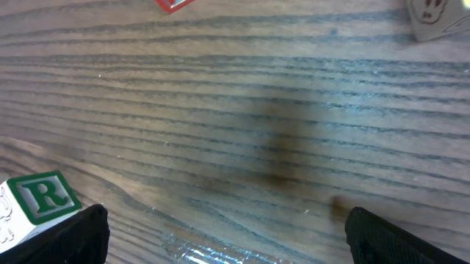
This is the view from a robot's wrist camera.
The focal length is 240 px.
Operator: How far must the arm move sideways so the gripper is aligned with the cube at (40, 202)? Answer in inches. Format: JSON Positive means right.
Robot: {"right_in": -4.1}
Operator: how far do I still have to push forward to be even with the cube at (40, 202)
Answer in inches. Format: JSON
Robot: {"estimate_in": 1.1}
